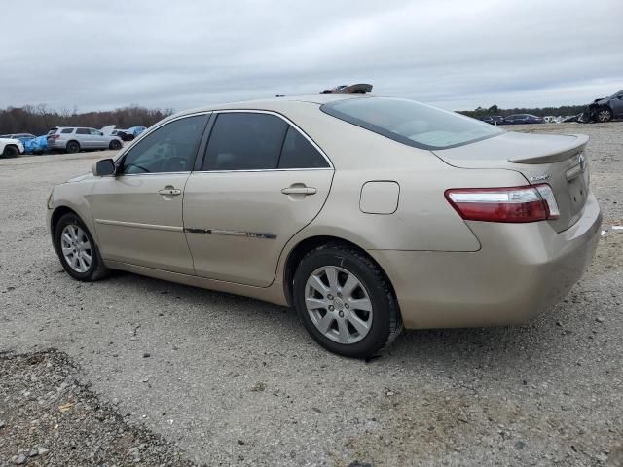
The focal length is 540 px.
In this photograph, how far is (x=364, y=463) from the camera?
2.33m

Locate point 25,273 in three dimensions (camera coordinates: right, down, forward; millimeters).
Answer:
(-2949, 417, 5551)

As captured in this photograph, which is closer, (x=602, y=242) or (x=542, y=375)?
(x=542, y=375)

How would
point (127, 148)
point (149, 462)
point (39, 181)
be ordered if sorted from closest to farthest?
point (149, 462) < point (127, 148) < point (39, 181)

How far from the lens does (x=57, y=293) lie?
4844 mm

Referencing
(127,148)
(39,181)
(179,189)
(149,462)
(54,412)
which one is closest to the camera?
(149,462)

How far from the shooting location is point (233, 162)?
12.2 feet

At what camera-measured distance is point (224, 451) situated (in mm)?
2480

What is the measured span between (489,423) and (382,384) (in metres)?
0.61

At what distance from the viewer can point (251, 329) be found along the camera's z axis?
12.5 feet

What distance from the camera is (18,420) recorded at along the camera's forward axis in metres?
2.83

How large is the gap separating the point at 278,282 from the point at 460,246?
4.15ft

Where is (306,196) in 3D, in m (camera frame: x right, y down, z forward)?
(-0.03, -0.22, 3.20)

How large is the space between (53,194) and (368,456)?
4193 millimetres

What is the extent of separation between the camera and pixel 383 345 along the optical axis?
3.08m

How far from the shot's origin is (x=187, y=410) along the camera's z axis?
283 centimetres

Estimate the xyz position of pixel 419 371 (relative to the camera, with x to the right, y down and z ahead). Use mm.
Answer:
(612, 784, 3062)

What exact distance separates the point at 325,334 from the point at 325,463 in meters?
1.02

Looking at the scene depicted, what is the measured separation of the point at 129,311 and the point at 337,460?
2.48m

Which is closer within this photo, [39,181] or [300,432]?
[300,432]

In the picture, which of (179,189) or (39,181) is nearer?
(179,189)

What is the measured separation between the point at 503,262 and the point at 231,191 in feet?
5.95

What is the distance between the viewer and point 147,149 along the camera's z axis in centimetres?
442
